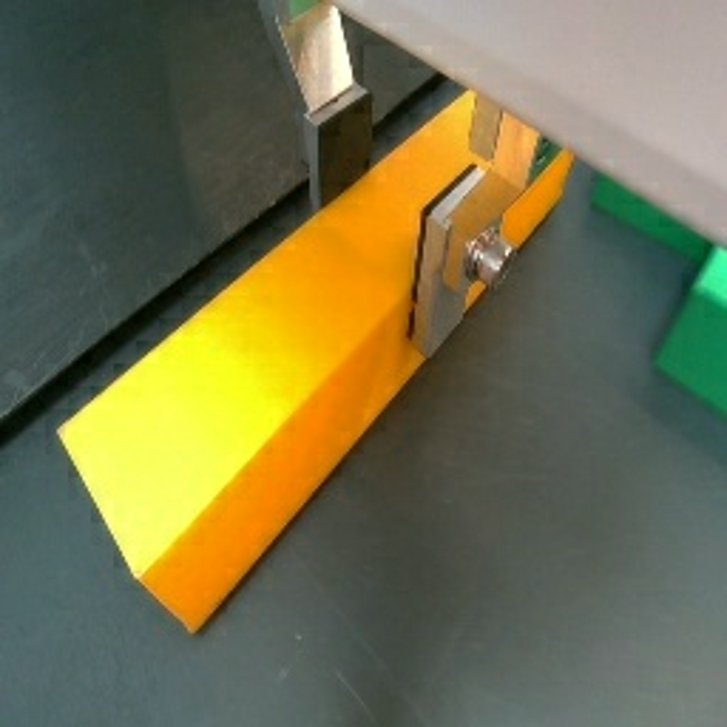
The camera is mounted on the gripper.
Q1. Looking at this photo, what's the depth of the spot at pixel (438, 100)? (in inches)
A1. 10.1 inches, roughly.

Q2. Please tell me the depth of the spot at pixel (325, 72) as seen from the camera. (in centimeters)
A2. Roughly 14.4 centimeters from the viewpoint.

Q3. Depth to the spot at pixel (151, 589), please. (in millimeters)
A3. About 104 millimeters from the camera.

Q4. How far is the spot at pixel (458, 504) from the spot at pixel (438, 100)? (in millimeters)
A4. That's roughly 191 millimeters.

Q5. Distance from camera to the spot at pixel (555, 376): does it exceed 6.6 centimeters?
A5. Yep

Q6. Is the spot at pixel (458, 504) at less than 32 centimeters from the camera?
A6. Yep

